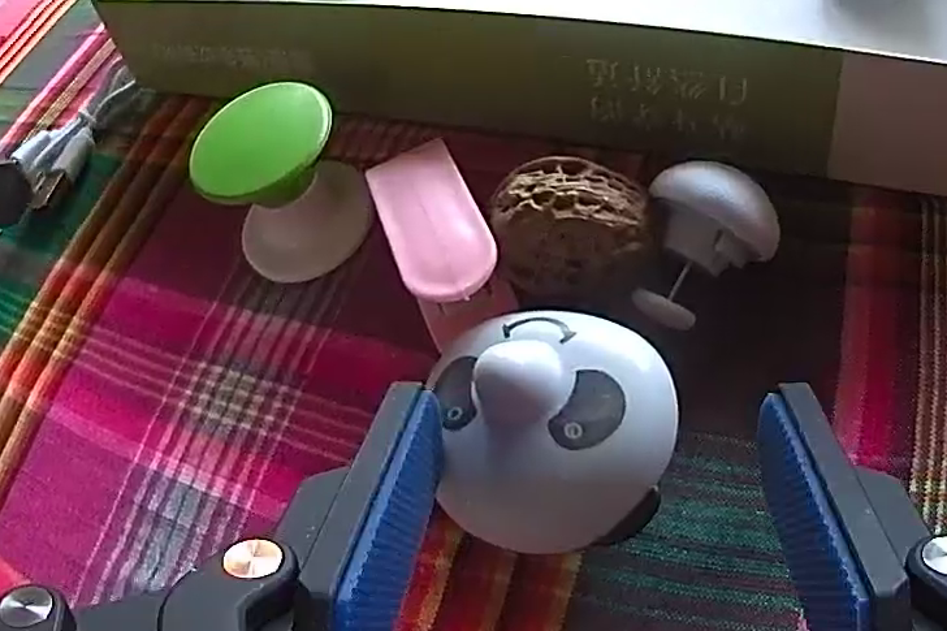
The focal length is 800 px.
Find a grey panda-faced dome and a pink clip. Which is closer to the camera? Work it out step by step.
Grey panda-faced dome: pixel (561, 462), depth ≈ 11.2 cm
Pink clip: pixel (433, 230), depth ≈ 14.2 cm
Comparison: 11.2 < 14.2
Closer to the camera: grey panda-faced dome
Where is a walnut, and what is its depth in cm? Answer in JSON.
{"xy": [570, 224], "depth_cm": 13.6}
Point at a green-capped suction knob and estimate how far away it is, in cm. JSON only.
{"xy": [268, 130], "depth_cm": 15.6}
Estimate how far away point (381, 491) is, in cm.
9.1
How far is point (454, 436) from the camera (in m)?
0.119
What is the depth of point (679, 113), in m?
0.163
